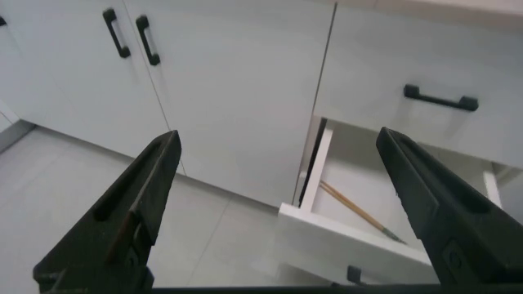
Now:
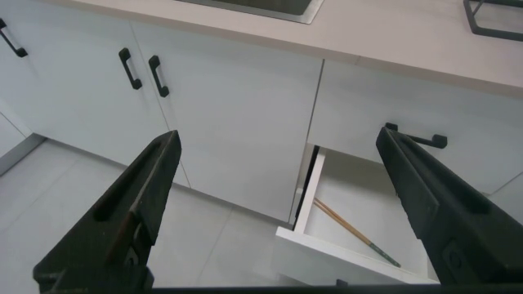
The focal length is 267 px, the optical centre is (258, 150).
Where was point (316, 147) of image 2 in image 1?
[323, 120]
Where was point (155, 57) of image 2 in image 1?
[143, 17]
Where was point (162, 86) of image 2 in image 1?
[152, 53]
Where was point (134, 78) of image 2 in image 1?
[121, 45]
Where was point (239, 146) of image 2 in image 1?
[237, 123]
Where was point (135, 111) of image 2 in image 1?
[124, 86]
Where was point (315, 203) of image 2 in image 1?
[320, 186]
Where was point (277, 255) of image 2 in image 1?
[280, 238]
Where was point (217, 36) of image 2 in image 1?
out of view
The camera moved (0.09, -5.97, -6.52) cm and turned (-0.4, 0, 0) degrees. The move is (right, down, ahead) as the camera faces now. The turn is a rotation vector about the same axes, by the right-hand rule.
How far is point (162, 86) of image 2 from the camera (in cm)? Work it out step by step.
In image 1: (152, 53)
Lens distortion: small
With the camera's turn undone = (152, 53) rotated by (0.4, 0, 0) degrees = (152, 51)
Disparity in y = 51 - 86 = -35 px
Pixels from centre = 51 - 150 = -99 px
Depth = (focal length * move down - pixels from centre * move ahead) / disparity = (267 * (-5.97) - (-99) * (-6.52)) / (-35) = (-1593.99 - 645.48) / (-35) = -2239.47 / (-35) = 64.0 cm
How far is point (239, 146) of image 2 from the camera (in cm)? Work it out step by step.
In image 1: (237, 123)
Lens distortion: small
With the camera's turn undone = (237, 123) rotated by (0.4, 0, 0) degrees = (237, 121)
Disparity in y = 121 - 146 = -25 px
Pixels from centre = 121 - 150 = -29 px
Depth = (focal length * move down - pixels from centre * move ahead) / disparity = (267 * (-5.97) - (-29) * (-6.52)) / (-25) = (-1593.99 - 189.08) / (-25) = -1783.07 / (-25) = 71.3 cm
